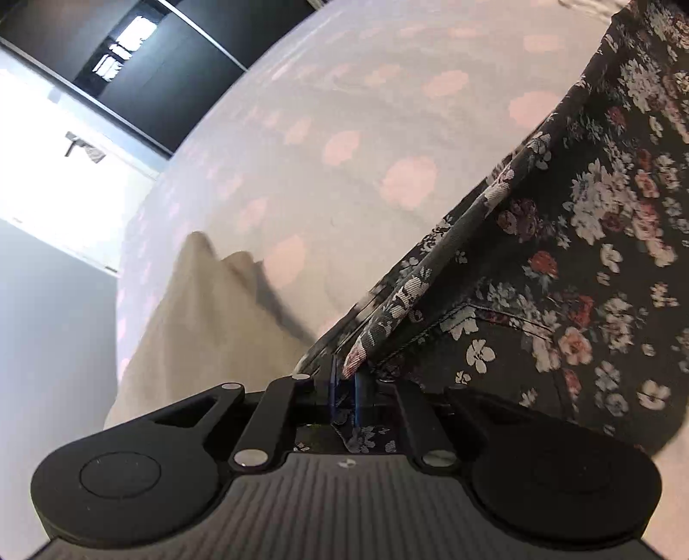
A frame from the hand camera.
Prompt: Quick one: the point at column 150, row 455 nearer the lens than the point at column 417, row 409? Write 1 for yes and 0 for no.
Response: 1

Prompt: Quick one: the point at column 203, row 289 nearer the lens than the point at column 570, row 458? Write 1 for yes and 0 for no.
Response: 0

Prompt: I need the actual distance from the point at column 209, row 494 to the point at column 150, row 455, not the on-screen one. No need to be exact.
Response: 2 cm

